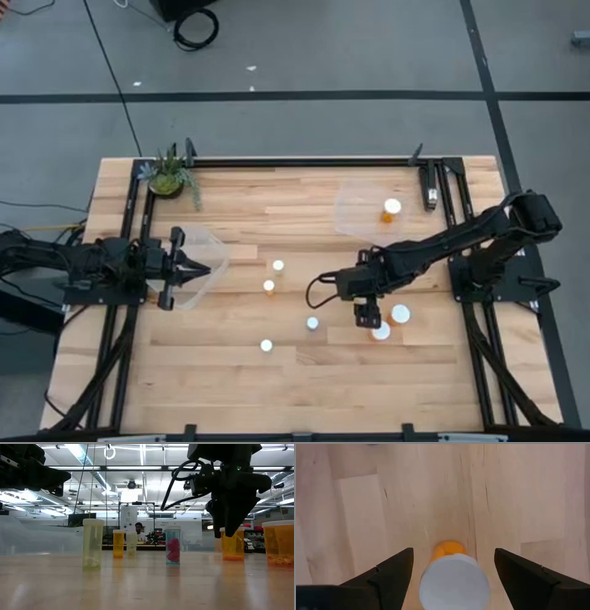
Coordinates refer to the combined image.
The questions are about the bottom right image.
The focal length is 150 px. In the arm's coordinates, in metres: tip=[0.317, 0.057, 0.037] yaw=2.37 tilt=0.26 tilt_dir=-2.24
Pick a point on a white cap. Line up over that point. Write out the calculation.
White cap: at (453, 581)
Going straight down, the gripper lands at: (456, 553)
Error right in the picture ≈ -0.002 m
Error up in the picture ≈ -0.012 m
Picture right, in the arm's axes = (cos(yaw), sin(yaw)) = (cos(2.37), sin(2.37)) = (-0.717, 0.697)
Picture up, in the arm's axes = (-sin(yaw), cos(yaw)) = (-0.697, -0.717)
Move = error right × picture right + error up × picture up = -0.002 × (-0.717, 0.697) + (-0.012) × (-0.697, -0.717) = (0.010, 0.007) m
New position = tip + move = (0.317, 0.057) + (0.010, 0.007) = (0.327, 0.064) m
Distance to move = √(0.010² + 0.007²) = 0.012 m
Lined up before the move (within 0.02 m)? 0.012 < 0.02, so yes
